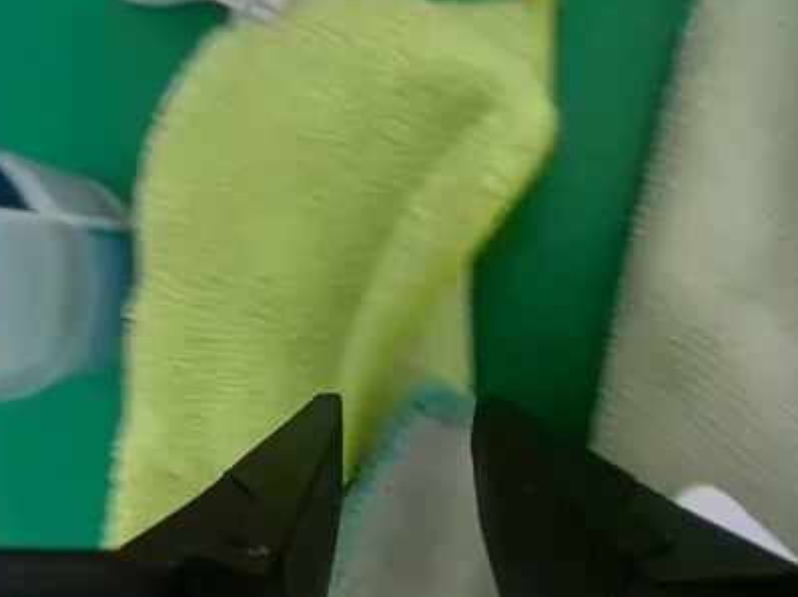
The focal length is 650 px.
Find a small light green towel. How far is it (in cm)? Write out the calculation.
Location: (287, 213)
Edges: (138, 241), (471, 272)
Apparent size = sqrt((471 - 138)^2 + (272 - 241)^2) = 334 px
Real size ≈ 7.5 cm
Distance from the camera = focal length * real size / apparent size = 650 * 7.5 / 334 = 14.6 cm
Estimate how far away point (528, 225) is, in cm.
15.2
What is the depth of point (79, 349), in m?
0.151
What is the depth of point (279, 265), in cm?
14.0
